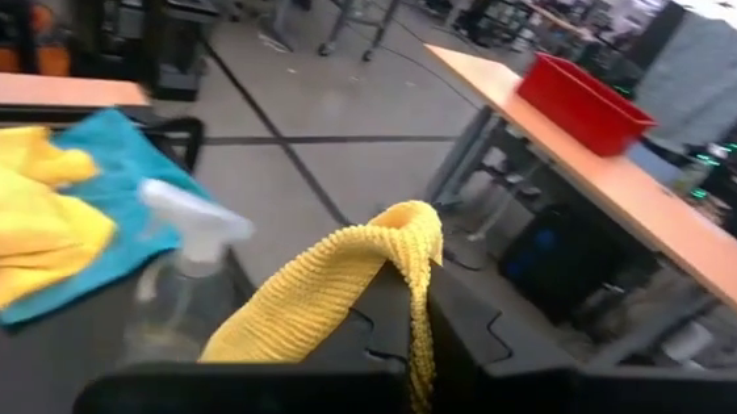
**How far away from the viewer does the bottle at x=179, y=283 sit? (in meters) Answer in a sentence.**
The camera is separated from the bottle at x=179, y=283 by 0.33 m.

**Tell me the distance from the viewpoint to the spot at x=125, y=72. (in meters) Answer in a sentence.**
The distance between the lens and the spot at x=125, y=72 is 2.11 m.

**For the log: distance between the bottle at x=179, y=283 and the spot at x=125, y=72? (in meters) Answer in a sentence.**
The direct distance between the bottle at x=179, y=283 and the spot at x=125, y=72 works out to 2.20 m.

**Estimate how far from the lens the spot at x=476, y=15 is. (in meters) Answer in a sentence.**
Looking through the camera, the spot at x=476, y=15 is about 5.35 m away.

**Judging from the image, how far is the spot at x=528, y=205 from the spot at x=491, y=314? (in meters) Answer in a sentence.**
The estimated distance from the spot at x=491, y=314 to the spot at x=528, y=205 is 2.64 m.

